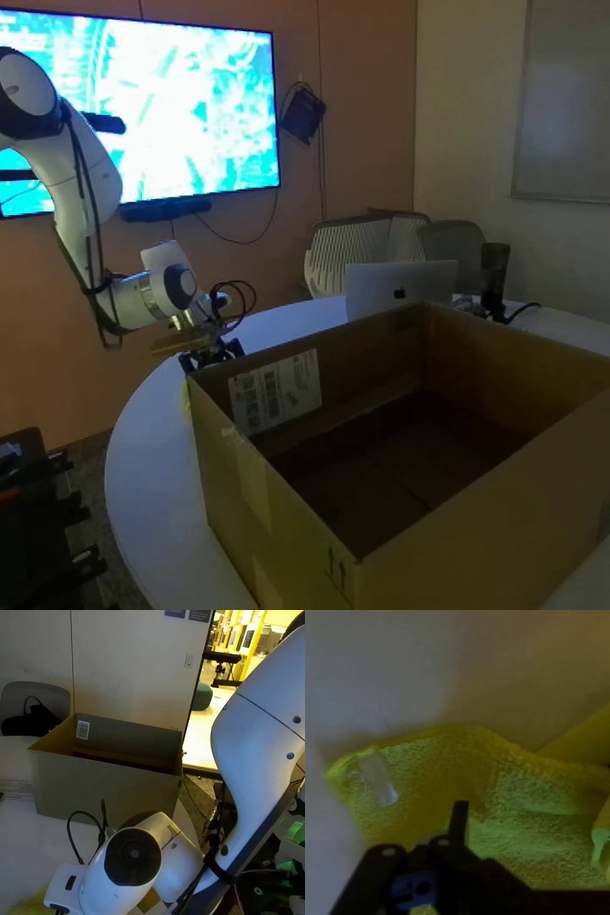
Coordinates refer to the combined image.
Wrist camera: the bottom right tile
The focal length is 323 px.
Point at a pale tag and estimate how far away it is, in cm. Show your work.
Position in the image: (379, 779)
Edges: (367, 756), (389, 805)
Size in pixels = √((389 − 367)² + (805 − 756)²) = 54 px
True size ≈ 3.9 cm
Distance from the camera = focal length × true size / size in pixels = 323 × 3.9 / 54 = 23.3 cm
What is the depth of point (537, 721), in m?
0.185
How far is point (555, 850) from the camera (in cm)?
19.4
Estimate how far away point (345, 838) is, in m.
0.270
